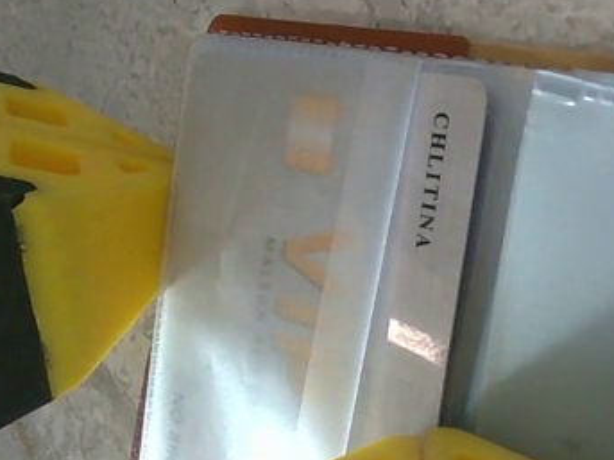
Give me the range from the camera to the surface at (450, 22). 4.0 inches
Roughly how far is the surface at (357, 72) from the surface at (272, 165) in the actual scene? 0.8 inches
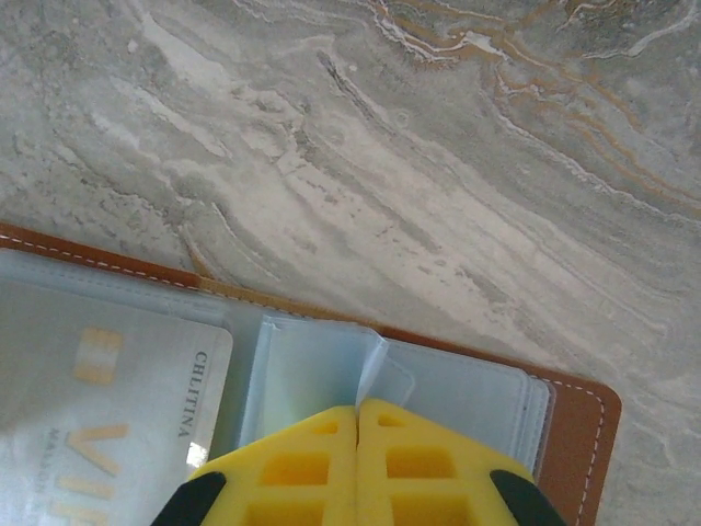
Give me the range from the camera to the surface at (607, 453). 4.0 inches
Roughly how far is the surface at (640, 324) from the surface at (424, 181) in the actual scene? 2.5 inches
